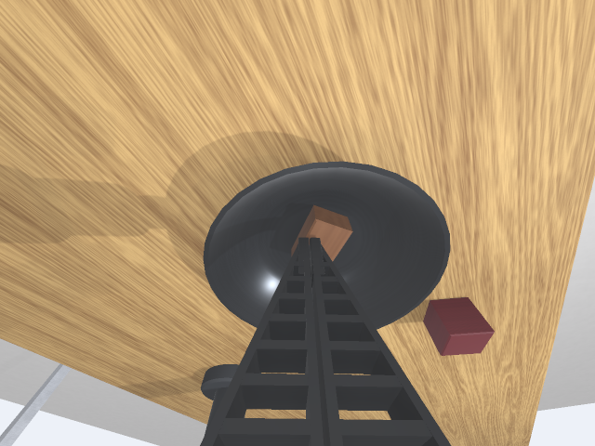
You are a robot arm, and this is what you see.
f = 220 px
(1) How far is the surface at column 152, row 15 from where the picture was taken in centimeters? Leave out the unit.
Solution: 10.6
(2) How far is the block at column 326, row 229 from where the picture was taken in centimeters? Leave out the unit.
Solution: 14.7
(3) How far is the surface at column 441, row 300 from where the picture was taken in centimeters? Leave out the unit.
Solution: 22.6
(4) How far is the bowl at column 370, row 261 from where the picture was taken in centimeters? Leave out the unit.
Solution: 18.8
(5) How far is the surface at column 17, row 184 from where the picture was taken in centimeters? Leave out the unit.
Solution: 15.5
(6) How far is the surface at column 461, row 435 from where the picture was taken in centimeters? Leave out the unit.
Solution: 50.4
